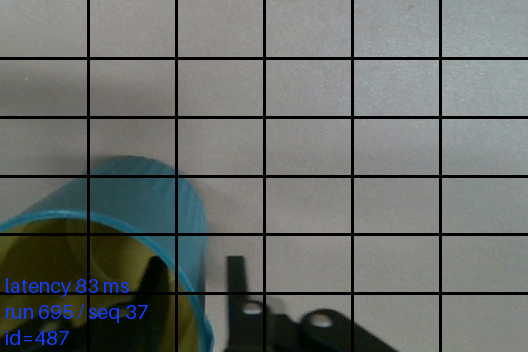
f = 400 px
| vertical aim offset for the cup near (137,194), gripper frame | Up by 3.8cm. |
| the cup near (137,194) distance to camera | 14.9cm. |
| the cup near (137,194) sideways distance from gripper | Left by 2.1cm. |
